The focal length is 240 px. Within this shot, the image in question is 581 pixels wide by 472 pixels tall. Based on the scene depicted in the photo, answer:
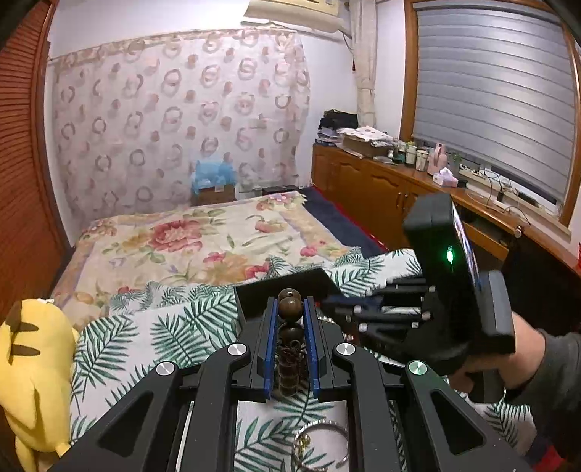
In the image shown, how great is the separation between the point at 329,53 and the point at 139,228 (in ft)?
7.420

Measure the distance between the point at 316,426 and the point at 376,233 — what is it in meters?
1.656

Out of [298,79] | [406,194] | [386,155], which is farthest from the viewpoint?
[298,79]

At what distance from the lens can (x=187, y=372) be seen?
0.230ft

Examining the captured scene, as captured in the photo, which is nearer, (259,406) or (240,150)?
(259,406)

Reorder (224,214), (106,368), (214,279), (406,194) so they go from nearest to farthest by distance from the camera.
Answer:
(106,368) → (214,279) → (224,214) → (406,194)

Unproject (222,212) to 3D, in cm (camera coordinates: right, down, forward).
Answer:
(-37.7, -12.9, 125.7)

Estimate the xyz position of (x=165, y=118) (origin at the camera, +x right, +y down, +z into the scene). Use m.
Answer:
(-1.008, -0.960, 1.533)

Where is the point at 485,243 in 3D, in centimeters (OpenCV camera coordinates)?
(103.2, 2.6, 92.2)

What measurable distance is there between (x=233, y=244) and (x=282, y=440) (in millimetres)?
894

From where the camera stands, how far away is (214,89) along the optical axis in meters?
1.599

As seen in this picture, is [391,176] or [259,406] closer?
[259,406]

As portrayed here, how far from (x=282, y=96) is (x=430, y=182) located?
1.444 metres

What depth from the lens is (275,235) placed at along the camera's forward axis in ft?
3.557

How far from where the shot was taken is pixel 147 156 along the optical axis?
5.221 ft

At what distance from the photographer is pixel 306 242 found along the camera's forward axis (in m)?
1.042

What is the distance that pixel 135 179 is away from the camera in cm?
162.4

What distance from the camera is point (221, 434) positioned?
0.042 m

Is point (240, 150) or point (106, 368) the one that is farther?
point (240, 150)

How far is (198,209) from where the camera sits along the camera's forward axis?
1.266m

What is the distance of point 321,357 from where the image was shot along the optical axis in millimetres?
77

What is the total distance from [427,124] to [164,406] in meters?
2.129

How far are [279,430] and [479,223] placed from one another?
139.7 centimetres
